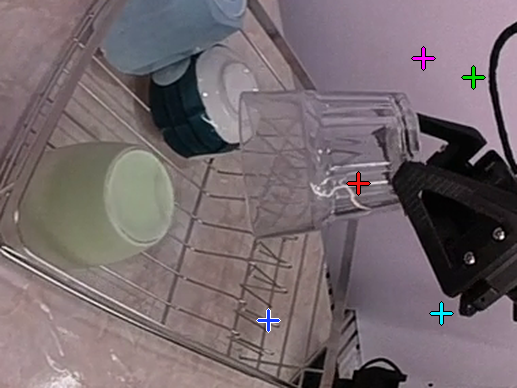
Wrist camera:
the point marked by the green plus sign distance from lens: 25.8 inches
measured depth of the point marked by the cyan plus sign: 29.3 inches
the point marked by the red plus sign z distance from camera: 9.6 inches
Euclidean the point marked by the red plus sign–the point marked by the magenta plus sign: 20.8 inches
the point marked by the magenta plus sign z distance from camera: 27.1 inches
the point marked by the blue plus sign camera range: 23.7 inches
